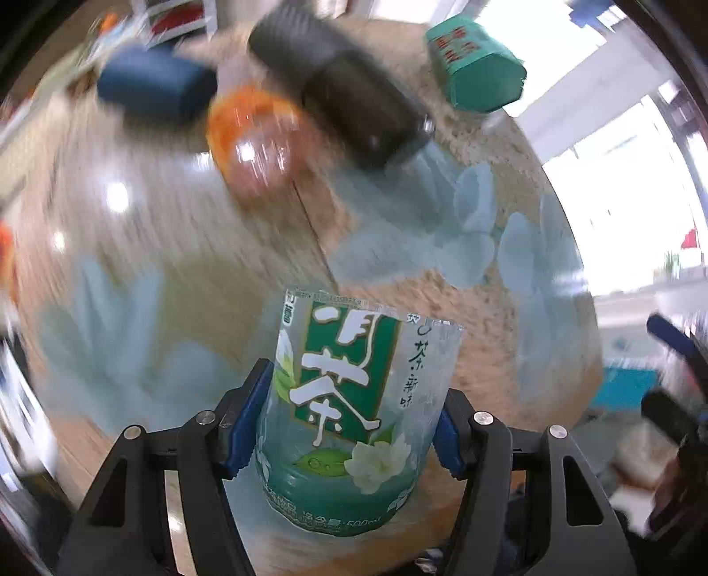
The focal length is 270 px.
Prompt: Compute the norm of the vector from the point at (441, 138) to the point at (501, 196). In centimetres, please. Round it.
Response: About 9 cm

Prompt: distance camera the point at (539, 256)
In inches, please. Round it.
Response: About 10 in

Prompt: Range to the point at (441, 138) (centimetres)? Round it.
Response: About 23 cm

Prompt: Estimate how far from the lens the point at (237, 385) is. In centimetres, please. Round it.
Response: About 17 cm

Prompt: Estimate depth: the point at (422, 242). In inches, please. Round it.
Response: About 8 in

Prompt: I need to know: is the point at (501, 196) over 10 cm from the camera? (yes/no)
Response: Yes

